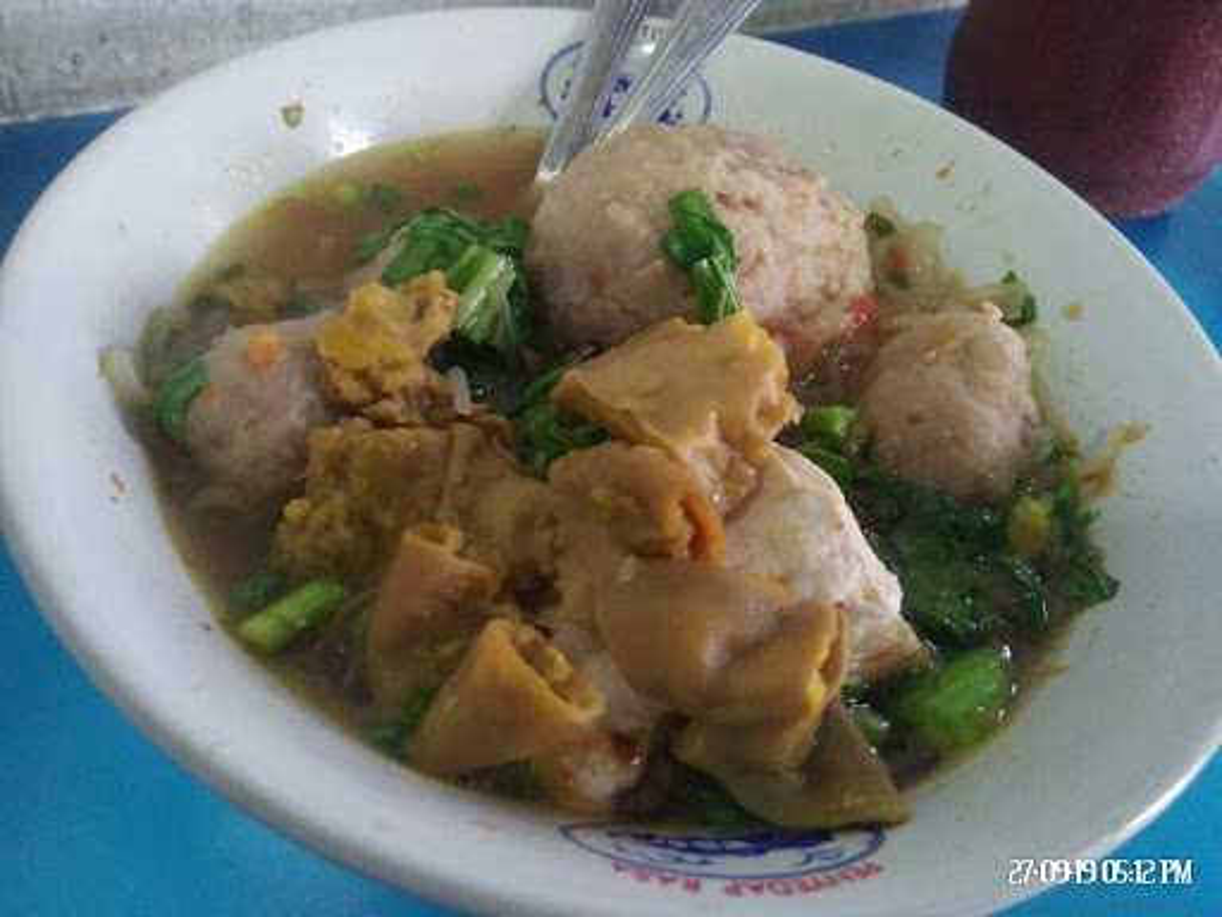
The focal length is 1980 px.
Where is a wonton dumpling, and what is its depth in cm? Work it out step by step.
Position in the image: (411, 495)
Endpoints: (285, 507), (545, 500)
Size in pixels = sqrt((545 - 285)^2 + (507 - 500)^2) = 260 px
Real size ≈ 4.0 cm
Depth = focal length * real size / size in pixels = 1980 * 4.0 / 260 = 30.5 cm
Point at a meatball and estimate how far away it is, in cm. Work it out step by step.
Position in the image: (743, 194)
Endpoints: (535, 225), (867, 254)
Size in pixels = sqrt((867 - 535)^2 + (254 - 225)^2) = 333 px
Real size ≈ 5.8 cm
Depth = focal length * real size / size in pixels = 1980 * 5.8 / 333 = 34.5 cm
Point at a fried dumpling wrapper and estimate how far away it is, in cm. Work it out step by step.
Position in the image: (690, 397)
Endpoints: (562, 378), (795, 411)
Size in pixels = sqrt((795 - 562)^2 + (411 - 378)^2) = 235 px
Real size ≈ 3.6 cm
Depth = focal length * real size / size in pixels = 1980 * 3.6 / 235 = 30.3 cm
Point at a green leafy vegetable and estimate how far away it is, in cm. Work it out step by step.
Position in the image: (464, 268)
Endpoints: (392, 228), (526, 311)
Size in pixels = sqrt((526 - 392)^2 + (311 - 228)^2) = 158 px
Real size ≈ 2.8 cm
Depth = focal length * real size / size in pixels = 1980 * 2.8 / 158 = 35.1 cm
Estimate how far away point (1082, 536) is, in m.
0.338
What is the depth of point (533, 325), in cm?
35.5
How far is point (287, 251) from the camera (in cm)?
37.1
